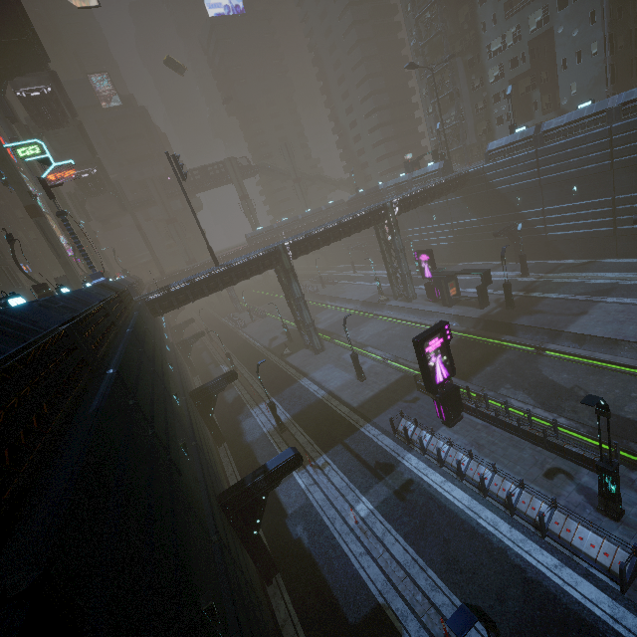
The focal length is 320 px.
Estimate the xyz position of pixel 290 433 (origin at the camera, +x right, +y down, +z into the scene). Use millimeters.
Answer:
(-2047, 8296, 22984)

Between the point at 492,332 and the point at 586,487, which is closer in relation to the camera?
the point at 586,487

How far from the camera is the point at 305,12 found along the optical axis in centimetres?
7006

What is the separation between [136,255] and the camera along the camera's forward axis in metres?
77.2

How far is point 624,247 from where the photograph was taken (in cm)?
3000

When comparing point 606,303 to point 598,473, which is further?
point 606,303

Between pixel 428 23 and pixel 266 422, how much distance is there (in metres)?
59.9

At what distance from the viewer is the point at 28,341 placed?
5590 millimetres

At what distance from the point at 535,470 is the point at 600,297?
19102mm

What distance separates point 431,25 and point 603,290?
47336 millimetres

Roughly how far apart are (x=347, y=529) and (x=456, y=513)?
195 inches

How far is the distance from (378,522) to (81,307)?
14.9 meters

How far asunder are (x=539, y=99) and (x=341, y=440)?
52325mm

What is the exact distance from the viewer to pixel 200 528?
901 cm

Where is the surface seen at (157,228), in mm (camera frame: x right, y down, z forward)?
(-38798, -21741, 76875)

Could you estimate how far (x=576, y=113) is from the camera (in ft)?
95.9

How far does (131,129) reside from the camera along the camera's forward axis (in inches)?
2830

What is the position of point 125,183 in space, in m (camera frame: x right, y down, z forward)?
(-44.37, -31.07, 73.38)

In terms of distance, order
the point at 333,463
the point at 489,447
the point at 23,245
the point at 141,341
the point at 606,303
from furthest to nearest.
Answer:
the point at 23,245 → the point at 606,303 → the point at 333,463 → the point at 489,447 → the point at 141,341

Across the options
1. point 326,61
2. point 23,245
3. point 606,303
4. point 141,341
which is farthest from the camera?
point 326,61

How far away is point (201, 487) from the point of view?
39.1 feet

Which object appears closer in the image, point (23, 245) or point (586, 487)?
point (586, 487)

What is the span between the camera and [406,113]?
70.4 m
